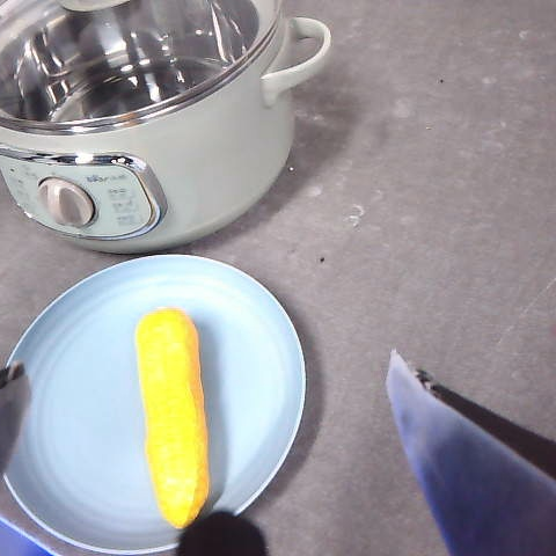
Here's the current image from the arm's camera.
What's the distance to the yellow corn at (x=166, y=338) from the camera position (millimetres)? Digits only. 328
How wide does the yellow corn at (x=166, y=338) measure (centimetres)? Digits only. 3.4
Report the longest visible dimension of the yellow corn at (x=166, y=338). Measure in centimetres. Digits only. 12.9
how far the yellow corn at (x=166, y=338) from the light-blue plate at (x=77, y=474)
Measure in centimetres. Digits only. 10.0
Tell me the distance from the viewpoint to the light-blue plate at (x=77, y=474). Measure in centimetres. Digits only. 32.5
